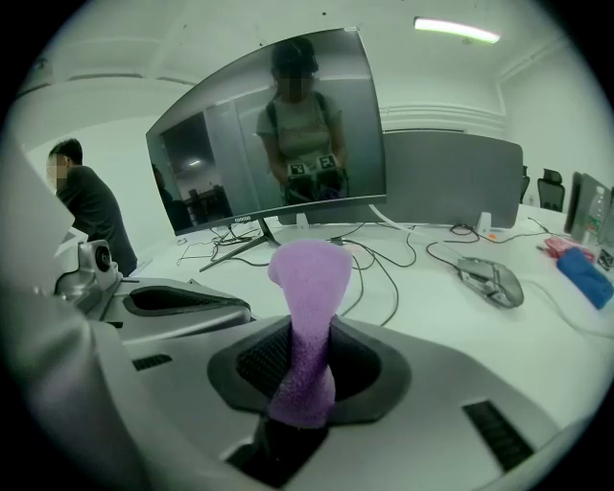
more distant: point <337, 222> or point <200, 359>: Point <337, 222>
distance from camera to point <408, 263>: 23.4 cm
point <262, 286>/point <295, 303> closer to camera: Point <295, 303>
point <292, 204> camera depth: 28.7 cm
